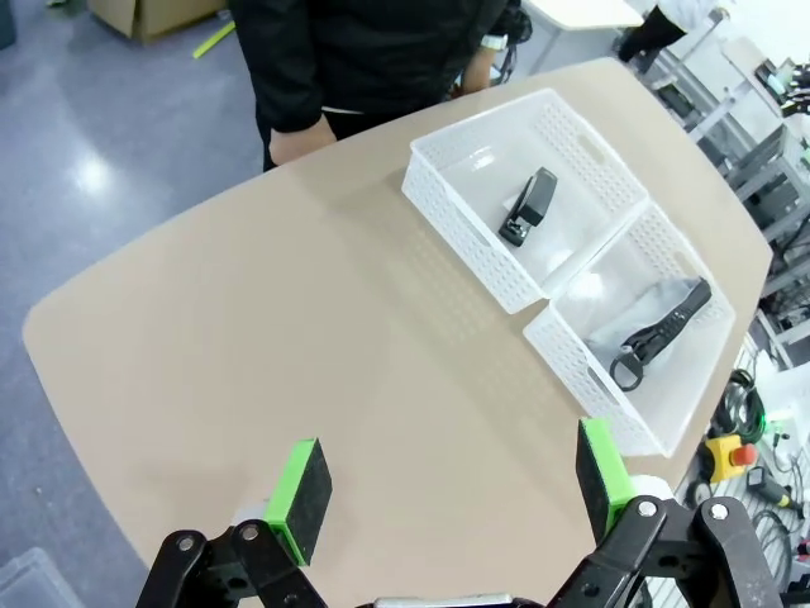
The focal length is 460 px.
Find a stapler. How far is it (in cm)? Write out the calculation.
Location: (530, 207)
Endpoints: (516, 199), (545, 216)
Size in the image = sqrt((545 - 516)**2 + (216 - 199)**2) = 34 px
Actual size ~ 3.9 cm
Depth = focal length * actual size / size in the image = 460 * 3.9 / 34 = 52.8 cm
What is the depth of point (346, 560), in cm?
35.2
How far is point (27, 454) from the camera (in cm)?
95.5
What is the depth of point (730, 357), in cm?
61.8
